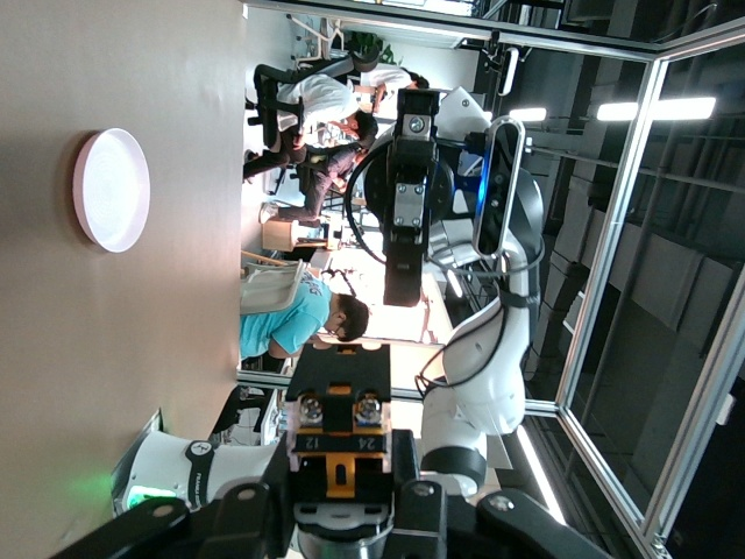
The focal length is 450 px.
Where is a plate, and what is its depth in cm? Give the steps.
Location: (112, 177)
Edges: (111, 128), (111, 250)
Span in pixels = 250 − 128 = 122 px
True span ≈ 18.1 cm
Distance from the camera = focal length × true span ÷ span in pixels = 450 × 18.1 ÷ 122 = 66.8 cm
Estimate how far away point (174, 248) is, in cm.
94.3
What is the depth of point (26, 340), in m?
0.55
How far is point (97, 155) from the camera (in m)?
0.63
